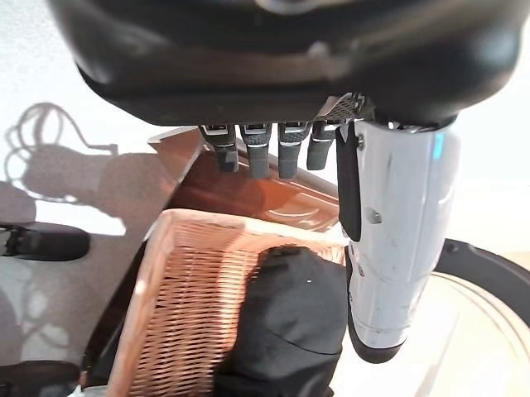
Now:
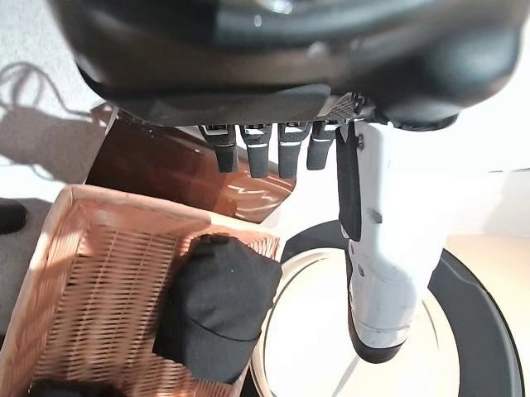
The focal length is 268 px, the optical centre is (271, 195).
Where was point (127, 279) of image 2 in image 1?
[206, 297]
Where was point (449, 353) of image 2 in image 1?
out of view
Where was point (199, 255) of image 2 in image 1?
[273, 267]
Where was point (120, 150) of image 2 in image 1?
[192, 172]
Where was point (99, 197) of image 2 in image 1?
[190, 219]
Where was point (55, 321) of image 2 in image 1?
[145, 345]
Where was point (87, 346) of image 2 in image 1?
[174, 368]
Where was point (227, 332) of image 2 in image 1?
[311, 345]
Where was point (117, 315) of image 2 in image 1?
[198, 335]
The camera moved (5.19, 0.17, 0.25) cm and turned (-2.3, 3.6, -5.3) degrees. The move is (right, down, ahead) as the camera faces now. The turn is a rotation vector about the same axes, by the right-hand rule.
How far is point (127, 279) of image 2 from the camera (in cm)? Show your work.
Same point in image 1: (206, 297)
Lens distortion: small
Without the rotation = (206, 297) rotated by (2.3, -3.6, 5.3) degrees = (180, 279)
Shift in x = 180 − 127 = 53 px
Pixels from centre = 180 − 271 = -91 px
Depth = (focal length × move right − pixels from centre × move ahead) / shift = (268 × 5.19 − (-91) × 0.25) / 53 = (1390.92 − (-22.75)) / 53 = 1413.67 / 53 = 26.7 cm
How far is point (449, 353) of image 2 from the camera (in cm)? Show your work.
Same point in image 1: out of view, so can't triangulate
Depth ≈ 27.2 cm
